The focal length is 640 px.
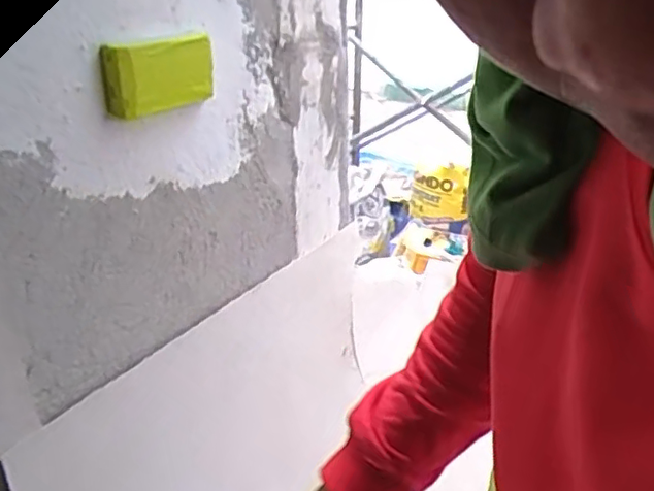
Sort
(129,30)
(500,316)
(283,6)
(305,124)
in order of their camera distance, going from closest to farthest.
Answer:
(500,316) → (129,30) → (283,6) → (305,124)

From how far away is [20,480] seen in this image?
2.177ft

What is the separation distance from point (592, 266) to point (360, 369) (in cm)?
91.3

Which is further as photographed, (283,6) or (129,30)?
(283,6)

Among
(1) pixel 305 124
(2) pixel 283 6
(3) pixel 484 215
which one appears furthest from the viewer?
(1) pixel 305 124

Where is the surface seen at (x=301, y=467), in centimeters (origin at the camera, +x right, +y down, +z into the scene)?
(-4.0, 35.1, 101.4)

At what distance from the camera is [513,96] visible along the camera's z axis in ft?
0.758

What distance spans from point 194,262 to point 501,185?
0.634 metres

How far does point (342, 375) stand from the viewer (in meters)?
1.079

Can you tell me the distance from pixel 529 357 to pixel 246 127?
621 mm

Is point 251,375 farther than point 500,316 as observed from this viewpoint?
Yes

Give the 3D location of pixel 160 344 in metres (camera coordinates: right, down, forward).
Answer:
(-0.211, 0.125, 0.815)

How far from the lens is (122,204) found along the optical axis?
2.346 feet

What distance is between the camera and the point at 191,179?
782 mm

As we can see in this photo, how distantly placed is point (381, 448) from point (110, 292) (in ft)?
1.325

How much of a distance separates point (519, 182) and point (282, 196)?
0.710 m

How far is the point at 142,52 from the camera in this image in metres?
0.648

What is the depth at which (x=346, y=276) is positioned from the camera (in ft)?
3.629

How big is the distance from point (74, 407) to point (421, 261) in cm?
153.9

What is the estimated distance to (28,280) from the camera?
2.106 ft

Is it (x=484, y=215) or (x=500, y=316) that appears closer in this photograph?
(x=484, y=215)

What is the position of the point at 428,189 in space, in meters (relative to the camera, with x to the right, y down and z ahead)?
(0.388, -0.215, 2.452)

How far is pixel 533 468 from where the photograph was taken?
0.863 ft
